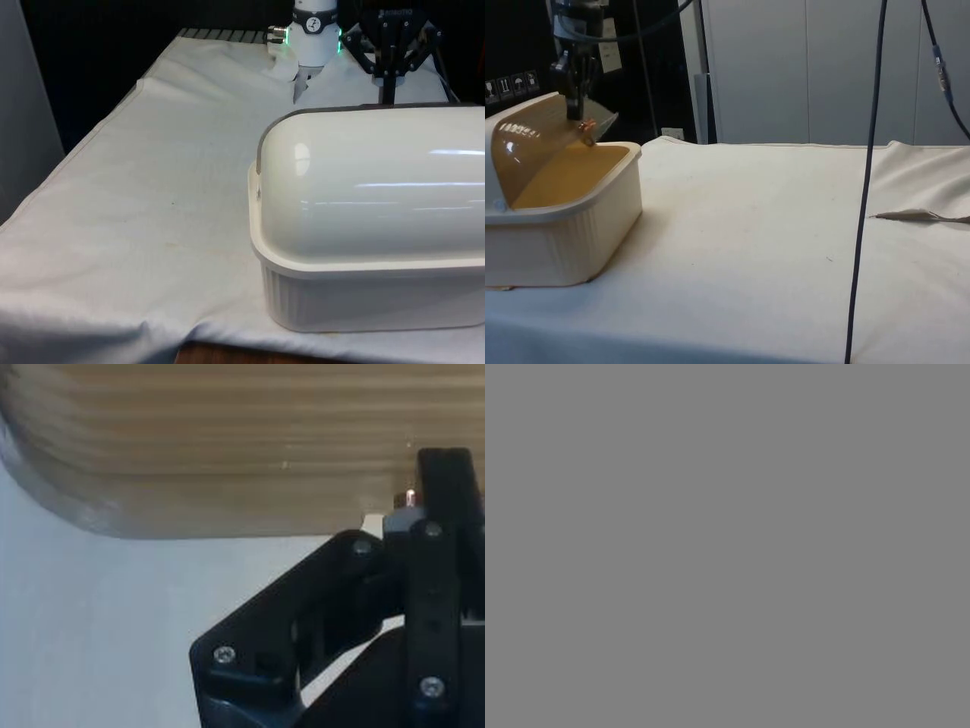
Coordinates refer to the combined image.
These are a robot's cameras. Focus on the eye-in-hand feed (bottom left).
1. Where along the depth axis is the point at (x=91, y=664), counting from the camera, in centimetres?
58.4
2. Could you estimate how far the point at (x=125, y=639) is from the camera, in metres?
0.574
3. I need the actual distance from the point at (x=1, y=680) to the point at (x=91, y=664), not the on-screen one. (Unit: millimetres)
64
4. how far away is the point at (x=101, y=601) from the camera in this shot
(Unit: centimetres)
56.7
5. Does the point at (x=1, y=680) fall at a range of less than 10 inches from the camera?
nope
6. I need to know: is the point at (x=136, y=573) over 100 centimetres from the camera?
nope
